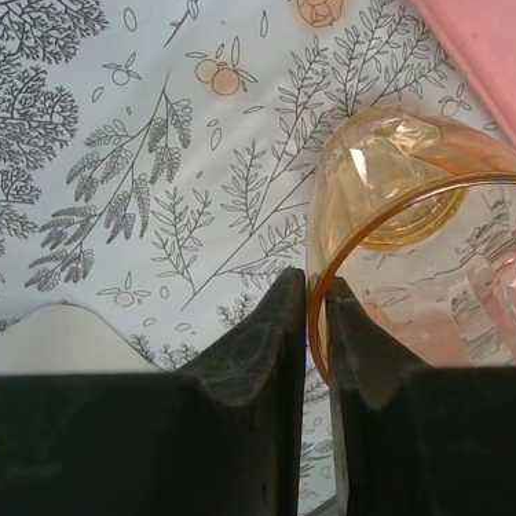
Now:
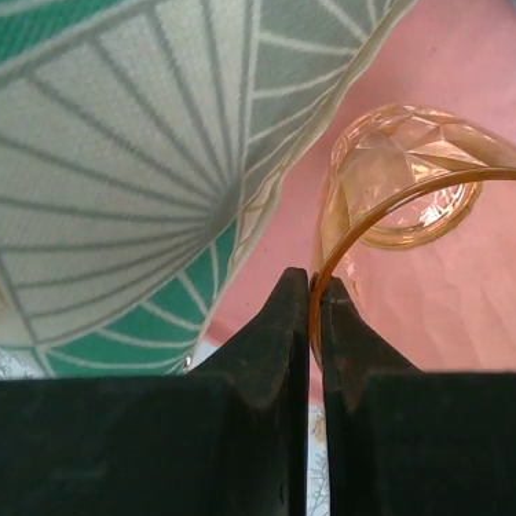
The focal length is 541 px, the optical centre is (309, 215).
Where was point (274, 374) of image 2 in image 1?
on the gripper
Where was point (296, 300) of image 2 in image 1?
on the gripper
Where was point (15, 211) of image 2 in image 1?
out of view
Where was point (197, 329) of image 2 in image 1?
out of view
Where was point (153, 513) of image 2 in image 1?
on the gripper
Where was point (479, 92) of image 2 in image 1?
out of view
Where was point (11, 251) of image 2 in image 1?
out of view
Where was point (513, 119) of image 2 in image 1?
out of view
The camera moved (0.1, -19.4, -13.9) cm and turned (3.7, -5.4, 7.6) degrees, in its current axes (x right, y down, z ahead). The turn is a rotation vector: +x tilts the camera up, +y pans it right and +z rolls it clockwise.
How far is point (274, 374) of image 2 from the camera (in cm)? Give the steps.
Same point in image 1: it moves with the camera, so can't triangulate
Depth ≈ 7.7 cm
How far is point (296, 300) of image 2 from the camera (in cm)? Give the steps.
Same point in image 1: it moves with the camera, so can't triangulate
Depth ≈ 11.7 cm
